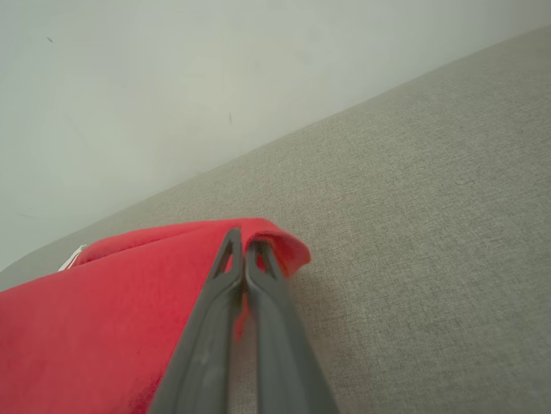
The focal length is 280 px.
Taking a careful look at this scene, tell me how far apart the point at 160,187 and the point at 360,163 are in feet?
1.444

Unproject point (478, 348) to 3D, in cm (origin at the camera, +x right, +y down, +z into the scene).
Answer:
(9.0, 6.3, 12.8)

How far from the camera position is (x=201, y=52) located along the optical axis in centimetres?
40.5

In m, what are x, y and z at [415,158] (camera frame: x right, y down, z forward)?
(0.105, -0.036, 0.218)

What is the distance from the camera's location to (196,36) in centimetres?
39.1

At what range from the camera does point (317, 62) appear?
422 mm

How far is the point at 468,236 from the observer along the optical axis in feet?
0.536

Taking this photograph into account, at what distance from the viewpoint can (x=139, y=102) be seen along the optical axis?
0.448 m

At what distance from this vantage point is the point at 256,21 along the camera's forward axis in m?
0.384

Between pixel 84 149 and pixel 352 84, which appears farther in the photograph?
pixel 84 149

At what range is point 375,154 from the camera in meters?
0.239

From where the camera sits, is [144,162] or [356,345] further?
[144,162]

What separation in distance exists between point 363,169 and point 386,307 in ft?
0.378

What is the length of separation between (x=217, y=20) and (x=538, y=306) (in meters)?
0.439

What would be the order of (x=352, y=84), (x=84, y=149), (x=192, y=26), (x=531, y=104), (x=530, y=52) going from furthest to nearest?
(x=84, y=149) → (x=352, y=84) → (x=192, y=26) → (x=530, y=52) → (x=531, y=104)

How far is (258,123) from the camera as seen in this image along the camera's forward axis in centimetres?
48.0

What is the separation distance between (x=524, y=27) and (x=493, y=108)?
11.92 inches

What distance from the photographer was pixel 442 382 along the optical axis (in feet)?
0.413

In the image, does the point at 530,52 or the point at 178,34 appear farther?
the point at 178,34

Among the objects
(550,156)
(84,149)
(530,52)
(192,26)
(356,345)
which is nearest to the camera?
(356,345)

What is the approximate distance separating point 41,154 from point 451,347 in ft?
2.190

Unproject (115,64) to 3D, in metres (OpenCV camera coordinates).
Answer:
(-0.244, -0.218, 0.408)

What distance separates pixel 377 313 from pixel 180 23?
429 millimetres
